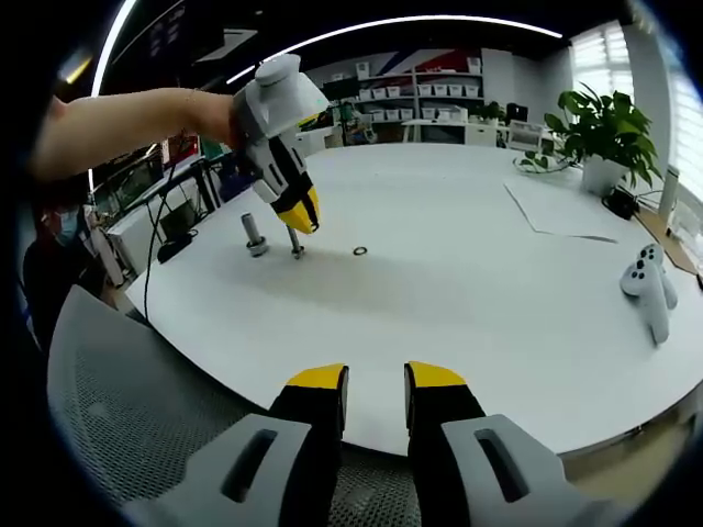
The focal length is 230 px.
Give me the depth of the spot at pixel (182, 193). Looks like 558 mm.
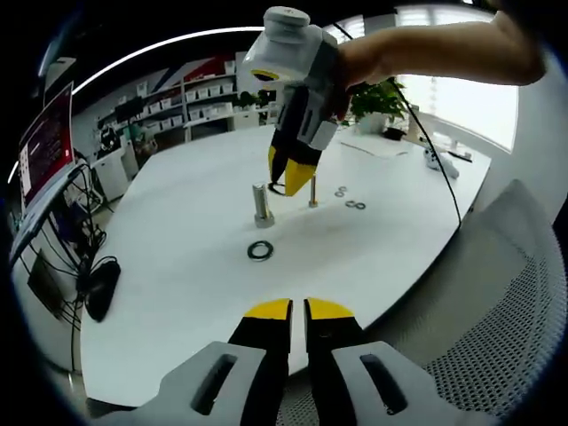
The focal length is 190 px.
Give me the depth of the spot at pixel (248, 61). Looks like 115 mm.
